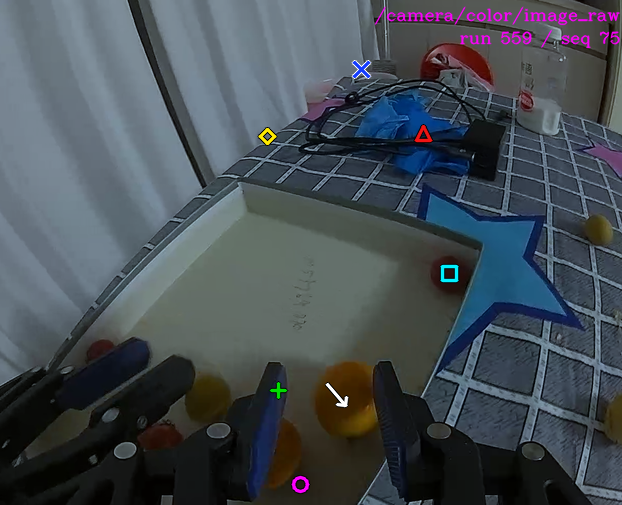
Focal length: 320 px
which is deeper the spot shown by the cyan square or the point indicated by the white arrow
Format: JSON {"answer": "spot shown by the cyan square"}
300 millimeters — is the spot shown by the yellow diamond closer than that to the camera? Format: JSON {"answer": false}
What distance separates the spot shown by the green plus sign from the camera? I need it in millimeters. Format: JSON {"answer_mm": 104}
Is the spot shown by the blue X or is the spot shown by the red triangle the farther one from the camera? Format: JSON {"answer": "spot shown by the blue X"}
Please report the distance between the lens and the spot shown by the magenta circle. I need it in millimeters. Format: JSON {"answer_mm": 122}
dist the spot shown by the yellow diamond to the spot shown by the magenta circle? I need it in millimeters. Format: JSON {"answer_mm": 843}
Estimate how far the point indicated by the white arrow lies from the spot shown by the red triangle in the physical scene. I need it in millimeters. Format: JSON {"answer_mm": 283}
